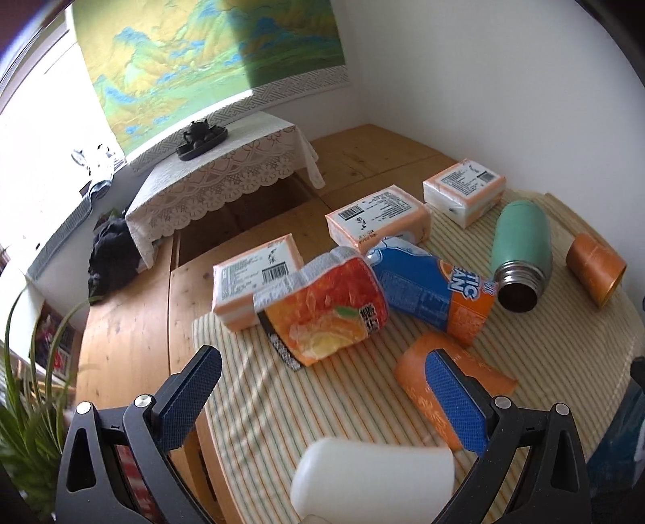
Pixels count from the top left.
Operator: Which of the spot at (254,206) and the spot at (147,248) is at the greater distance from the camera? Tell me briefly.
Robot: The spot at (254,206) is the farther one.
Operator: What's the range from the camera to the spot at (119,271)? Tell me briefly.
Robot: About 923 mm from the camera.
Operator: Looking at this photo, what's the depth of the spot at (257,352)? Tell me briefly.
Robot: The camera is 258 mm from the spot at (257,352).
